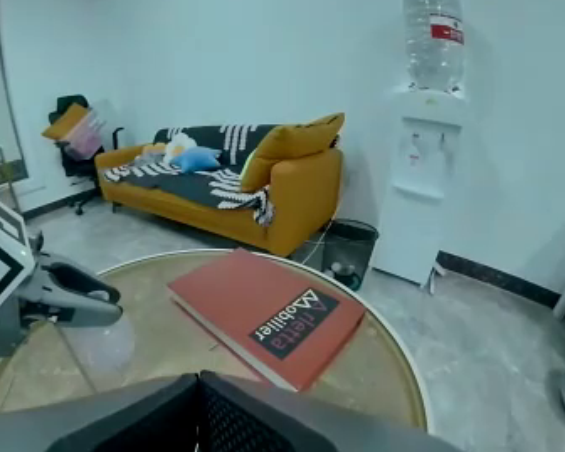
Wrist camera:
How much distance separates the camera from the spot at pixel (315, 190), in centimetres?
approximately 124 cm
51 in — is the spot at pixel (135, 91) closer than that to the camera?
no
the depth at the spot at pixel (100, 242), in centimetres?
approximately 135 cm
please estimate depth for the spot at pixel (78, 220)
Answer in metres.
approximately 1.63 m
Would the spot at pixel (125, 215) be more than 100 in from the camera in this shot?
no
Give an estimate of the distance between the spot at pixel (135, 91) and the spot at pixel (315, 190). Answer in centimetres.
approximately 206 cm
